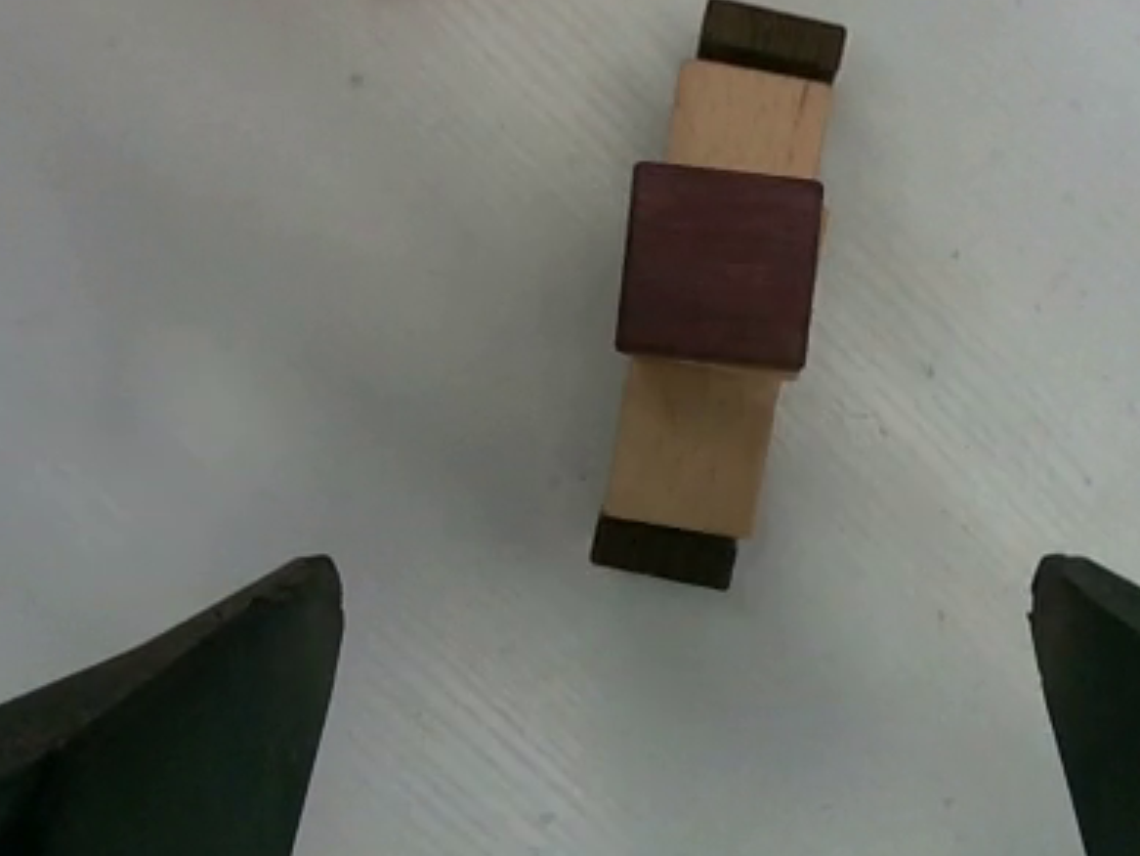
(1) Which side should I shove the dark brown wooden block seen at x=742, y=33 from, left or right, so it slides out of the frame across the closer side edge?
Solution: Left
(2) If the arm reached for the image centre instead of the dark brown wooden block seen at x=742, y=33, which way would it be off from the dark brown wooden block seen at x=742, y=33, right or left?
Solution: Left
